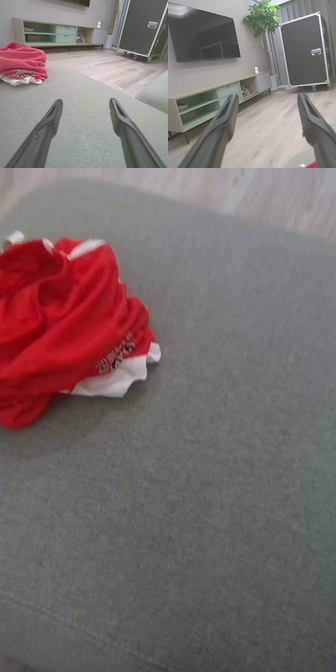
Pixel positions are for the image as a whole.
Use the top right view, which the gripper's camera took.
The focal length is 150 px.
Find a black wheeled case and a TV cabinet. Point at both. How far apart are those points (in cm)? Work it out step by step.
Black wheeled case: at (305, 50), depth ≈ 261.2 cm
TV cabinet: at (208, 101), depth ≈ 198.5 cm
Offset across the image ≈ 166.2 cm
Depth offset = 261.2 - 198.5 = 62.7 cm
Distance = √(offset across the image² + depth offset²) = √(166.2² + 62.7²) = 177.6 cm
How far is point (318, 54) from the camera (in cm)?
253.2
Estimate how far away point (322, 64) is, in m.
2.544
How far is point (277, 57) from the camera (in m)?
3.991
